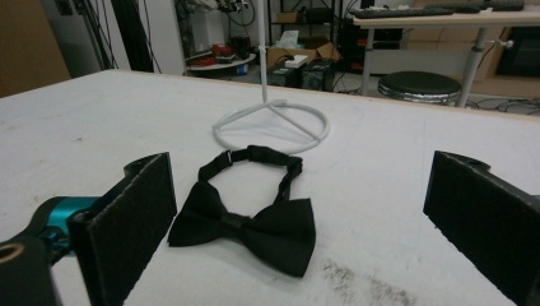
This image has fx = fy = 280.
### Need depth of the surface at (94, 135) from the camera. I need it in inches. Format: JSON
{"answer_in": 13.3}

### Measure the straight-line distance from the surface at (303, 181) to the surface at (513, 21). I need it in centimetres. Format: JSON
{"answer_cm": 138.2}

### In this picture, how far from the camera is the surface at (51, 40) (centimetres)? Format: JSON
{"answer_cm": 171.9}

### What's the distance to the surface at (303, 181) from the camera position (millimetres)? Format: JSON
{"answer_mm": 241}

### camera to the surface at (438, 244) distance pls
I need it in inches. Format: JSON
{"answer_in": 6.9}

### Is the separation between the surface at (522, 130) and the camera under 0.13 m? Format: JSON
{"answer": false}

